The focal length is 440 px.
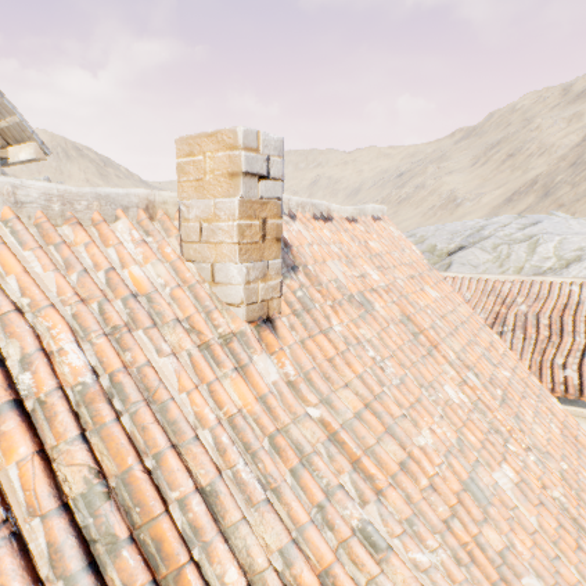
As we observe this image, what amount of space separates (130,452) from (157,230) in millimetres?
1690

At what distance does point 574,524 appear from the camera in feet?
13.8

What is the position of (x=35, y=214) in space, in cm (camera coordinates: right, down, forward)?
(-144, -44, 236)

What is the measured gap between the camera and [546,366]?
8.53m

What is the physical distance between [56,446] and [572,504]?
4.86 metres

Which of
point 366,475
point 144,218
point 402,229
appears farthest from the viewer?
point 402,229

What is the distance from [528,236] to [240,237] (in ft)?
74.8

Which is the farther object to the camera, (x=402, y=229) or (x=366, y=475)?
(x=402, y=229)

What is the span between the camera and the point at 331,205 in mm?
5741

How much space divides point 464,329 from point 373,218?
6.71 ft

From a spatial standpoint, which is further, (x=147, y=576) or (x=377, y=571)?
(x=377, y=571)

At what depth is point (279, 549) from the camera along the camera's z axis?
193 cm

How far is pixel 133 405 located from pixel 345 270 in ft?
10.5

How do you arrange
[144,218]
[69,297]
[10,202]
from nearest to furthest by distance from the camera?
[69,297] < [10,202] < [144,218]

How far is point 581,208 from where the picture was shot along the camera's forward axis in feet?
167

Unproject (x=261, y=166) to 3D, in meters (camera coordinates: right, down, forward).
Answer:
(-0.23, -0.79, 2.95)

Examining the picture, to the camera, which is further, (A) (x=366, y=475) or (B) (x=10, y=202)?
(A) (x=366, y=475)

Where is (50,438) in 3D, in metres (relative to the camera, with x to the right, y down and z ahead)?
(-0.95, 0.57, 1.58)

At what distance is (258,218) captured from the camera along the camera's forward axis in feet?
9.84

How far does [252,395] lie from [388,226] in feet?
17.1

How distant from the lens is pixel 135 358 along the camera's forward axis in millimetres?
2116

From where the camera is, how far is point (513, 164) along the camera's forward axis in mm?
84955

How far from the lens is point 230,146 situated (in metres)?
2.78
